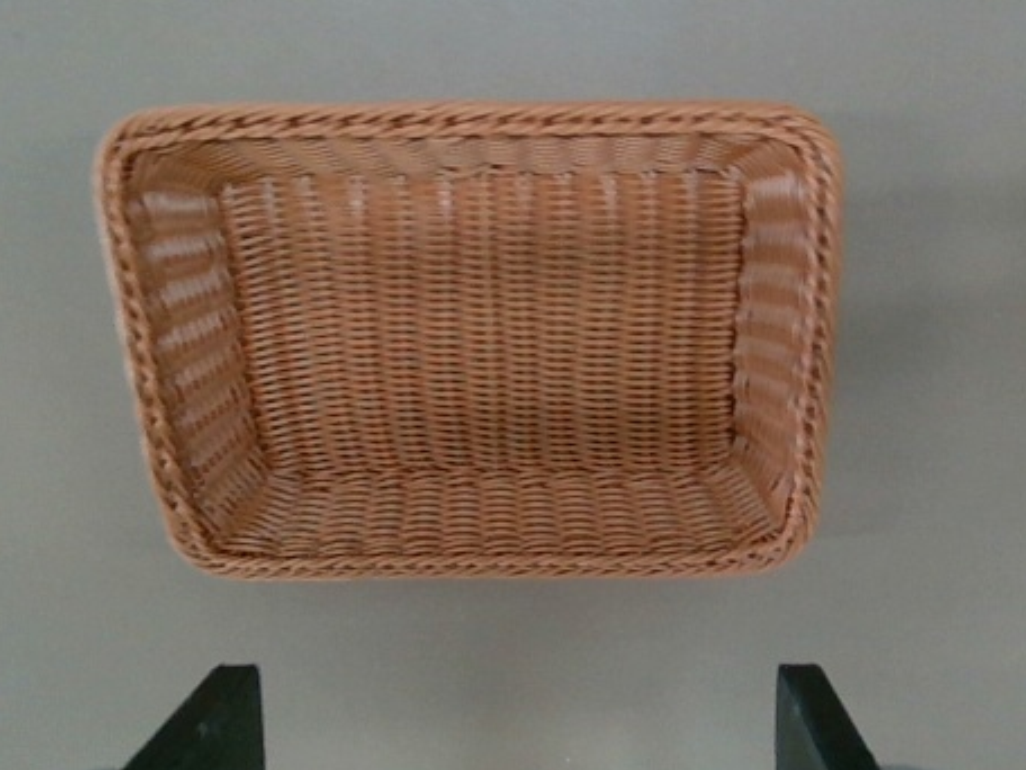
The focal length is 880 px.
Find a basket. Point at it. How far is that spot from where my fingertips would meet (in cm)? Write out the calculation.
Where the fingertips would meet: pixel (521, 684), depth ≈ 16.4 cm
Basket: pixel (442, 338), depth ≈ 47.6 cm
Ahead = object depth − fingertip depth = 47.6 − 16.4 = 31.2 cm
Right of the fingertips ≈ -6.3 cm
Down from the fingertips ≈ -7.1 cm
Straight-line distance = √(ahead² + right² + down²) = √(31.2² + (-6.3)² + (-7.1)²) = 32.6 cm
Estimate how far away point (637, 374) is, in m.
0.482
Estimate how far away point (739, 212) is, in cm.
45.3
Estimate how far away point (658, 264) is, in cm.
46.2
